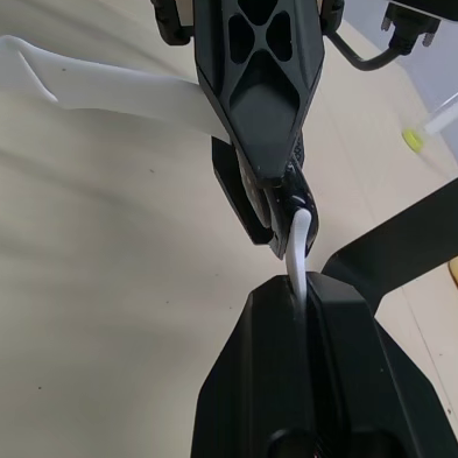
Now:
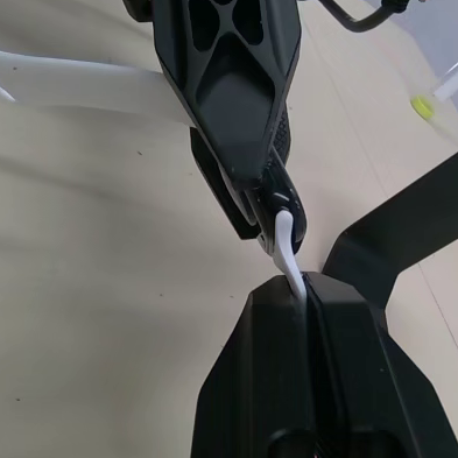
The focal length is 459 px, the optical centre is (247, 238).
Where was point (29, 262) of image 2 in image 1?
[53, 263]
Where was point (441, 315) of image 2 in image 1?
[421, 336]
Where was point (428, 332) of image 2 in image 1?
[409, 352]
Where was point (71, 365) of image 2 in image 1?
[88, 358]
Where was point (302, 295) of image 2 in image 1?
on the gripper
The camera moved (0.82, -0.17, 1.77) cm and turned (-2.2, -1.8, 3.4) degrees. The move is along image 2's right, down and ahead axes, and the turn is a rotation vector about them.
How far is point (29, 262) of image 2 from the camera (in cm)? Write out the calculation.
Same point in image 1: (53, 263)
Lens distortion: small
Without the rotation = (53, 263) rotated by (2.2, 1.8, -3.4) degrees = (71, 256)
Disparity in x = 71 - 29 = 42 px
Pixels from centre = 71 - 247 = -176 px
Depth = (focal length * move right - pixels from centre * move ahead) / disparity = (459 * 0.82 - (-176) * 1.77) / 42 = (376.38 - (-311.52)) / 42 = 687.9 / 42 = 16.4 cm
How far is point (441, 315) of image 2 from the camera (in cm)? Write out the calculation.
Same point in image 1: (421, 336)
Lens distortion: small
Without the rotation = (421, 336) rotated by (2.2, 1.8, -3.4) degrees = (441, 308)
Disparity in y = 308 - 315 = -7 px, too small to triangulate
Estimated depth ≈ 32.8 cm
